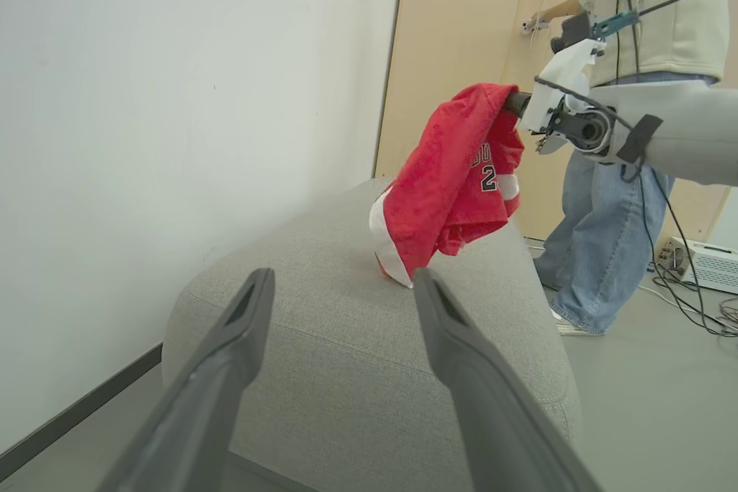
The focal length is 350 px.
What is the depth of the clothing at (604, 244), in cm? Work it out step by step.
True size ≈ 27.6 cm
Edge pixels: (555, 228), (650, 260)
Size in pixels = sqrt((650 - 555)^2 + (260 - 228)^2) = 100 px
Distance from the camera = focal length * true size / size in pixels = 350 * 27.6 / 100 = 96.6 cm
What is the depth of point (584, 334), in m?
1.030
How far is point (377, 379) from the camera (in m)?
0.384
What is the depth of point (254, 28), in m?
0.849
